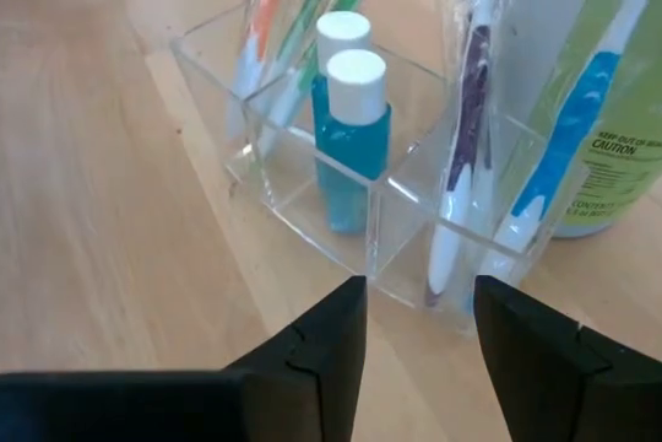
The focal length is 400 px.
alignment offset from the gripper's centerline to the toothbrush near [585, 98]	5 centimetres to the right and 5 centimetres up
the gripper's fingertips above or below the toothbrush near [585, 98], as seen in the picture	below
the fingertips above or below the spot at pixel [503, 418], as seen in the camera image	above
